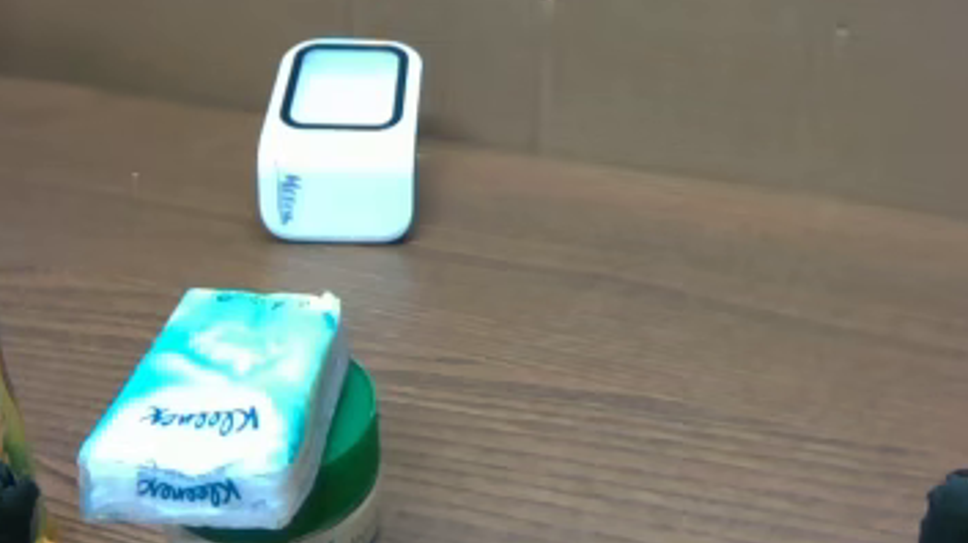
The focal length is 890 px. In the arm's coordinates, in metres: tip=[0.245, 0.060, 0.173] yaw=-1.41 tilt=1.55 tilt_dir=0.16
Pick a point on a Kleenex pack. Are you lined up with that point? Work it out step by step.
Kleenex pack: pixel (207, 445)
Spot straight below the gripper: below the picture
Gap right in the picture ≈ -0.068 m
Gap up in the picture ≈ 0.093 m
Picture right, in the arm's axes = (cos(yaw), sin(yaw)) = (cos(-1.41), sin(-1.41)) = (0.160, -0.987)
Picture up, in the arm's axes = (-sin(yaw), cos(yaw)) = (0.987, 0.160)
Move = gap right * picture right + gap up * picture up = -0.068 * (0.160, -0.987) + 0.093 * (0.987, 0.160) = (0.081, 0.082) m
New position = tip + move = (0.245, 0.060) + (0.081, 0.082) = (0.326, 0.142) m
Length of the move = sqrt(0.081^2 + 0.082^2) = 0.115 m
Lined up (within 0.02 m)? 0.115 >= 0.02, so no
